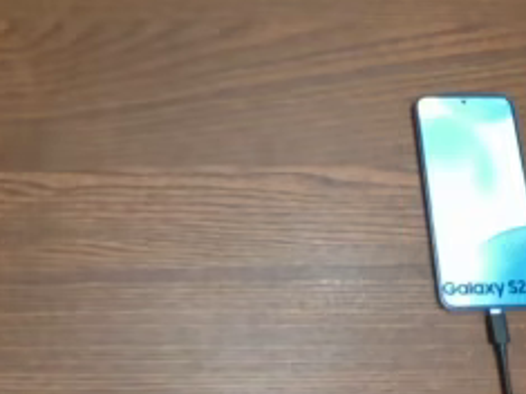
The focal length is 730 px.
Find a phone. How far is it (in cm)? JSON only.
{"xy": [491, 276], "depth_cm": 49.9}
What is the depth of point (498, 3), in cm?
59.2
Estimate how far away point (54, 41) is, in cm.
55.2
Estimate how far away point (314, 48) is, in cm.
56.4
